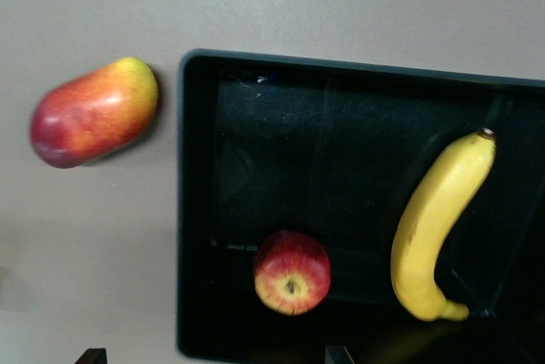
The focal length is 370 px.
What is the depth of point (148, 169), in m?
0.35
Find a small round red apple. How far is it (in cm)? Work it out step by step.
Location: (293, 271)
Edges: (292, 231), (292, 315)
Apparent size = 315 - 231 = 84 px
Real size: about 7.5 cm
Distance = focal length * real size / apparent size = 370 * 7.5 / 84 = 33.0 cm
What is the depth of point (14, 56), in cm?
32.1
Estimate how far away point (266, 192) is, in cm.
35.0
